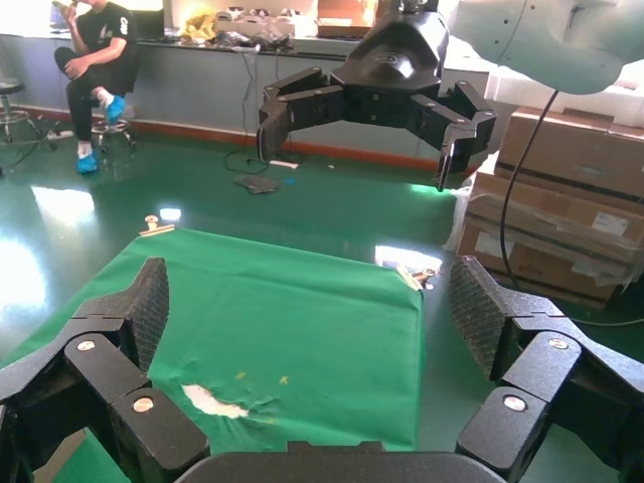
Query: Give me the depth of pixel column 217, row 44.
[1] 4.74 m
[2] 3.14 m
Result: 2
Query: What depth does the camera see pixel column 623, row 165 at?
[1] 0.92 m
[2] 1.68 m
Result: 2
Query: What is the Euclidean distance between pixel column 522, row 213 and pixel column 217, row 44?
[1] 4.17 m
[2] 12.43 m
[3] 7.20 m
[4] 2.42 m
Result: 4
